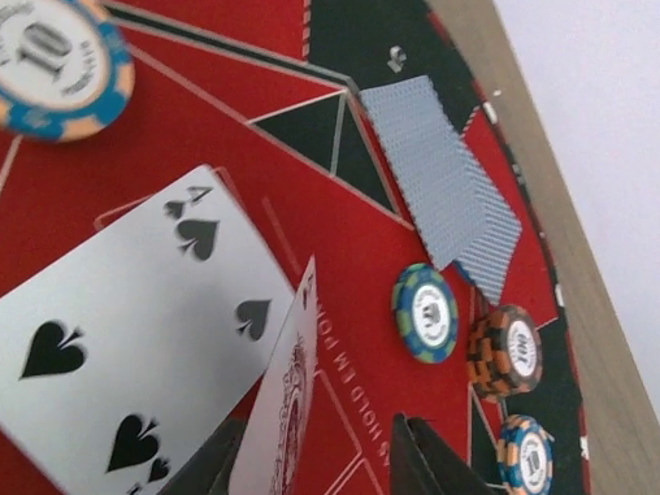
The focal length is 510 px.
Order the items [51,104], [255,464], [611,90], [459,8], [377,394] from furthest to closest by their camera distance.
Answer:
[611,90]
[459,8]
[377,394]
[51,104]
[255,464]

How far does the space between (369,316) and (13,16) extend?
0.143 m

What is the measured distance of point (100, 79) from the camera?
0.387 ft

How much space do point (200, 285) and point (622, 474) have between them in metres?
0.358

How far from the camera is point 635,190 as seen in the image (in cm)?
38.9

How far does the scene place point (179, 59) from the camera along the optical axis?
15.6cm

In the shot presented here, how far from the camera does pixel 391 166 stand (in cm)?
22.0

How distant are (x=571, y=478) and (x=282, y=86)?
10.68 inches

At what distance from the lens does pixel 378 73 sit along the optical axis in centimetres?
23.2

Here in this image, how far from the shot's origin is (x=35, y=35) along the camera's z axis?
10.9 centimetres

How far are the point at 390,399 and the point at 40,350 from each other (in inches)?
4.96

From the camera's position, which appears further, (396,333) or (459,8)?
(459,8)

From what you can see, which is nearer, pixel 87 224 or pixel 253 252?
pixel 87 224

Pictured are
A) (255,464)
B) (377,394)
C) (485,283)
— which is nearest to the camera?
(255,464)

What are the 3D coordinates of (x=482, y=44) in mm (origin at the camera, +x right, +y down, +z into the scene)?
(97, -129, 328)

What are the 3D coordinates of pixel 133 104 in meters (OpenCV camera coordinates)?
(-0.055, -0.040, 0.141)

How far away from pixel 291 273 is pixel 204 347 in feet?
0.138

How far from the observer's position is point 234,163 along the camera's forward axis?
0.163 metres

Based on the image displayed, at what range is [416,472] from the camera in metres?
0.070

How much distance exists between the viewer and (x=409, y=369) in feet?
0.676

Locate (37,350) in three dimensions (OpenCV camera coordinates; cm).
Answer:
(-6.6, 2.3, 11.1)

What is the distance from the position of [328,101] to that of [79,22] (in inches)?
4.07

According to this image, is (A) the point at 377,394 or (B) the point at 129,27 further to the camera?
(A) the point at 377,394
